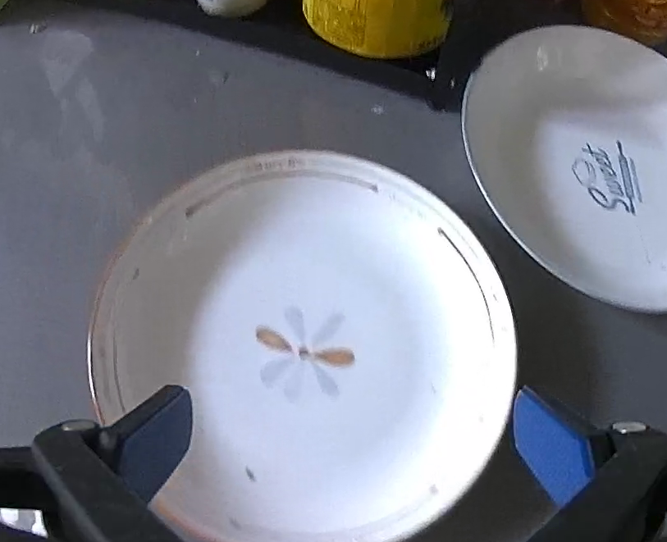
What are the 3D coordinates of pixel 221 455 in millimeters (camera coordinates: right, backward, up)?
(-54, -277, -88)

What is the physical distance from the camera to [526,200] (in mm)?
338

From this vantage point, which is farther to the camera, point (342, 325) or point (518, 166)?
point (518, 166)

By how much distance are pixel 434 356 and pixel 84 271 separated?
192 millimetres

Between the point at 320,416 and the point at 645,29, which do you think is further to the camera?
the point at 645,29

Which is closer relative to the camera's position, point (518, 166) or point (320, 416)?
point (320, 416)

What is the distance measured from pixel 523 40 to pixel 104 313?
11.51 inches

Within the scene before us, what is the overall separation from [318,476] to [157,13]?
0.31 metres

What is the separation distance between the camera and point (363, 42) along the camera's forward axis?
0.34 meters

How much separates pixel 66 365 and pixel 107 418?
0.06m

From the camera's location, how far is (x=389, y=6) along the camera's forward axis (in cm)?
31.2

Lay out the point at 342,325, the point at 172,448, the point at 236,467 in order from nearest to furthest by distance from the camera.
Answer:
the point at 172,448 → the point at 236,467 → the point at 342,325

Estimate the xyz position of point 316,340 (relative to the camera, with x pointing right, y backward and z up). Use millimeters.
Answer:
(-9, -301, -35)

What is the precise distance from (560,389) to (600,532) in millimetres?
257

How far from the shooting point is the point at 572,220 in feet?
1.11

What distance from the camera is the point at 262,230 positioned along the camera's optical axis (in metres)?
0.32

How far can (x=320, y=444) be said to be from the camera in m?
0.28

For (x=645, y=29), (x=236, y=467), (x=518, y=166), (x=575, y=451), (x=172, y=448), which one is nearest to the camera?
(x=575, y=451)

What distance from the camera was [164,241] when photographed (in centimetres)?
29.7

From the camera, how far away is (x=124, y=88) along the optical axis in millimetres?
364

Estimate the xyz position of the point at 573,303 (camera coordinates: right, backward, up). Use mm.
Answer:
(134, -324, -19)

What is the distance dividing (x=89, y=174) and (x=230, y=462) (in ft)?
0.61

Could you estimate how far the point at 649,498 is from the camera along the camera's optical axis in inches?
2.97
